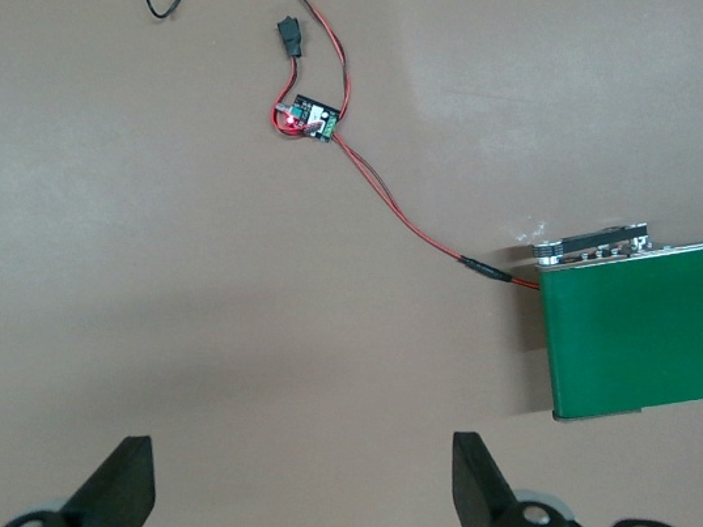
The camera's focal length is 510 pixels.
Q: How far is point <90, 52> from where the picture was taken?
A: Approximately 0.522 meters
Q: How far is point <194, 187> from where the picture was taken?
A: Approximately 0.542 meters
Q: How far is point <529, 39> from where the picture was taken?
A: Approximately 0.522 meters
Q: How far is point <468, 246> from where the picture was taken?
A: Approximately 0.552 meters
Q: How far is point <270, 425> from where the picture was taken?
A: Approximately 0.579 meters
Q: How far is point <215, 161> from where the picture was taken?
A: Approximately 0.539 meters
